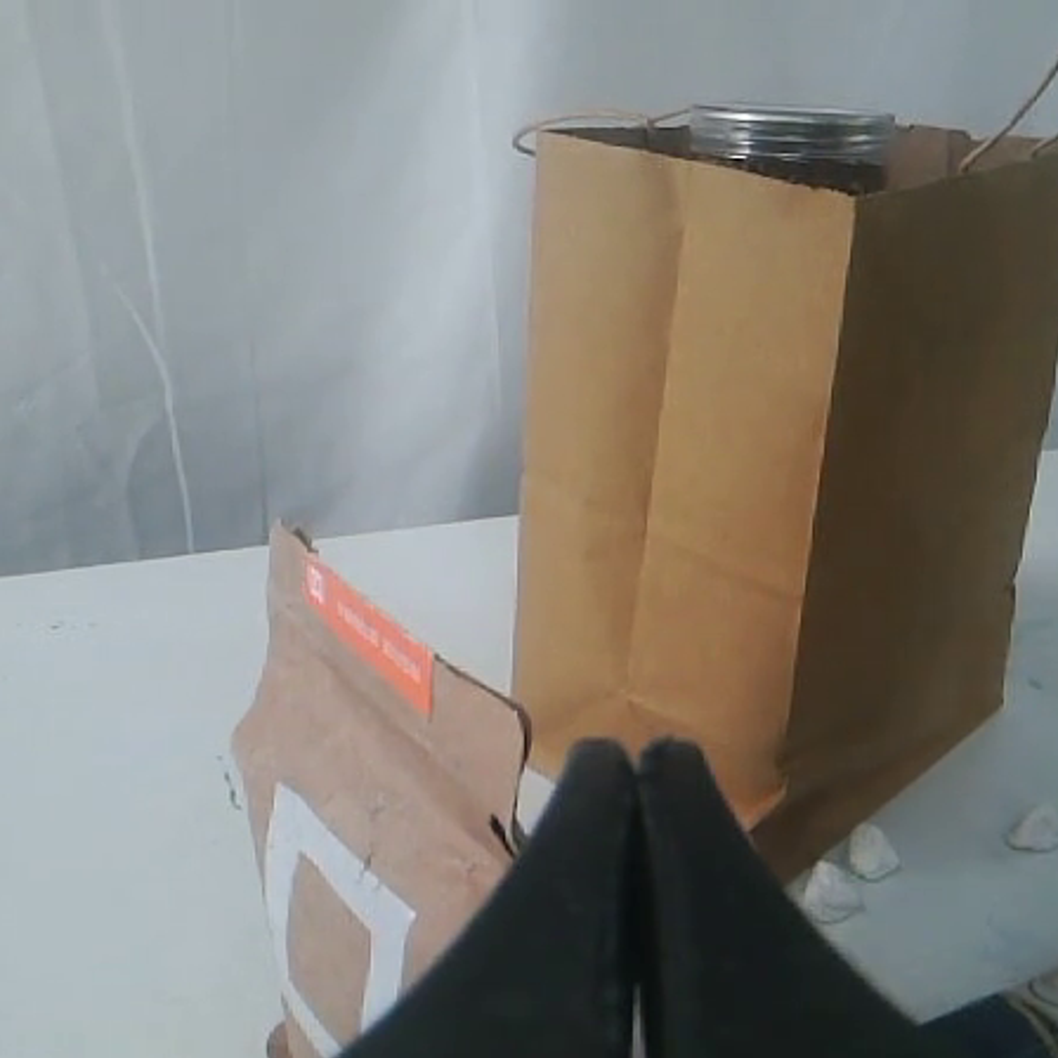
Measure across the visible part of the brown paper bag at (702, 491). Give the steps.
Actual size ≈ 21.7 cm
Endpoints: (526, 481), (1026, 510)
Apparent size = √((1026 - 526)² + (510 - 481)²) = 501 px
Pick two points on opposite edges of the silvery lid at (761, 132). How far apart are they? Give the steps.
Actual size ≈ 7.0 cm
Endpoints: (690, 131), (891, 135)
Apparent size = √((891 - 690)² + (135 - 131)²) = 201 px
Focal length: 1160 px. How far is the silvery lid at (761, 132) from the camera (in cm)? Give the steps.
Distance = focal length × actual size / apparent size = 1160 × 7.0 / 201 = 40.4 cm
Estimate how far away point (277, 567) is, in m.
0.313
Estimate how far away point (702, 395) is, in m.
0.390
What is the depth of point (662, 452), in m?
0.409
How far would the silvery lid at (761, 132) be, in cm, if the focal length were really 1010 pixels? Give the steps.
Distance = focal length × actual size / apparent size = 1010 × 7.0 / 201 = 35.2 cm
